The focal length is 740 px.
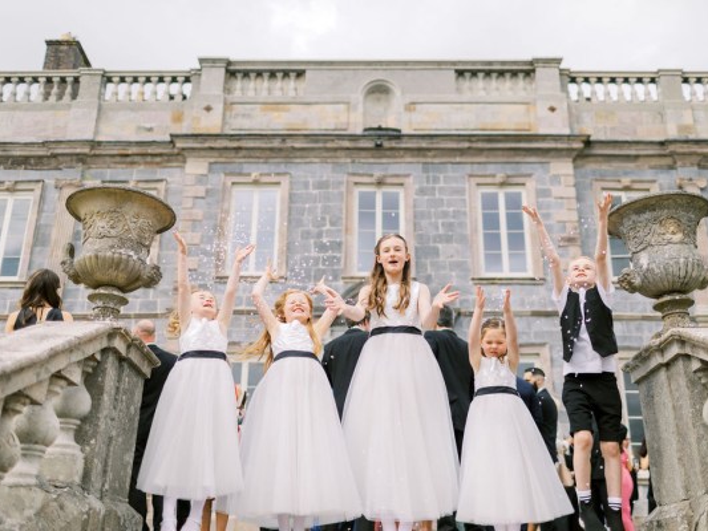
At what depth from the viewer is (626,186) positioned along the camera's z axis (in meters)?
14.7

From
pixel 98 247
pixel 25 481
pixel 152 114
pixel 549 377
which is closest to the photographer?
pixel 25 481

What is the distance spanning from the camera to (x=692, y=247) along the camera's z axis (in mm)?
5508

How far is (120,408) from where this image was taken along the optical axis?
4.59 meters

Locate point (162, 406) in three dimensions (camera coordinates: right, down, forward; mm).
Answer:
(-1267, 937, 4943)

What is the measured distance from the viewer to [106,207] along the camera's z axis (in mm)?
5579

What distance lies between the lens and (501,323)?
18.3 feet

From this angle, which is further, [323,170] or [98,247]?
[323,170]

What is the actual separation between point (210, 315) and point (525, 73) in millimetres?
11920

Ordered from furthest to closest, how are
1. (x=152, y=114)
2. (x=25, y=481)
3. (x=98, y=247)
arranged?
(x=152, y=114) > (x=98, y=247) > (x=25, y=481)

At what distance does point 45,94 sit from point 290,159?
18.5 feet

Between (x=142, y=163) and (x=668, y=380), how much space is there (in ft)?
40.8

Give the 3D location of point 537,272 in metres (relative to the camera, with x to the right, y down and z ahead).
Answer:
(3.48, 0.14, 14.03)

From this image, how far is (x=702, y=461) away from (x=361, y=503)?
6.75 feet

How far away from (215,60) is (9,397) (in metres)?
13.4

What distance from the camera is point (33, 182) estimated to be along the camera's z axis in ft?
49.6

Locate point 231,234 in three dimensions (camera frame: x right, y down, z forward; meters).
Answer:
(-2.37, -0.61, 14.46)

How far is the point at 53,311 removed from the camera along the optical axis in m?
5.72

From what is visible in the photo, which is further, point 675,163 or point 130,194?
point 675,163

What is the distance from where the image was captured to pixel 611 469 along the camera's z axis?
16.0 ft

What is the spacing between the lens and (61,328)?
4.03m

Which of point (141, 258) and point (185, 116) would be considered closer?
point (141, 258)

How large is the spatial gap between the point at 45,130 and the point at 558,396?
37.8ft
